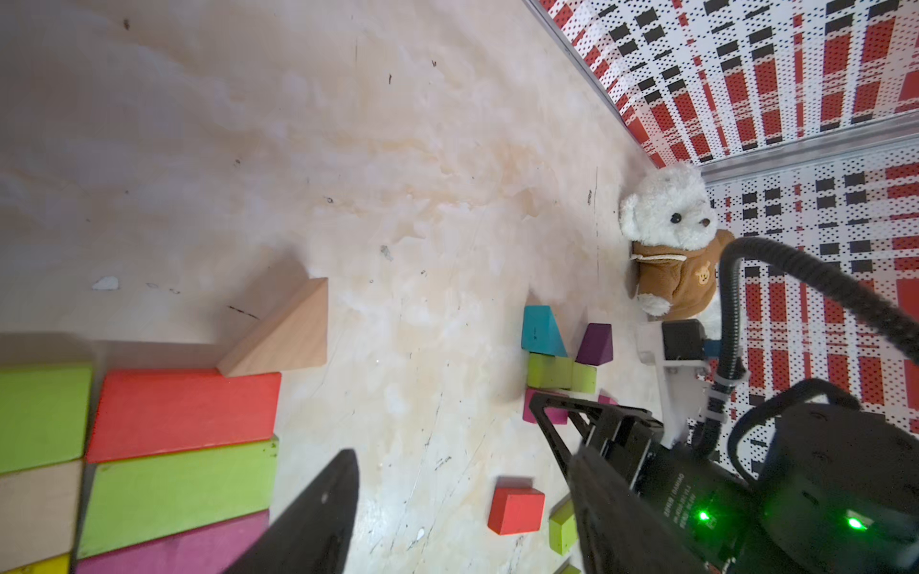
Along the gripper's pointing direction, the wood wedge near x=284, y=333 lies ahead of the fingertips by 59 mm.
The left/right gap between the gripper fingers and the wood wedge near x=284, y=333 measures 81 mm to the left.
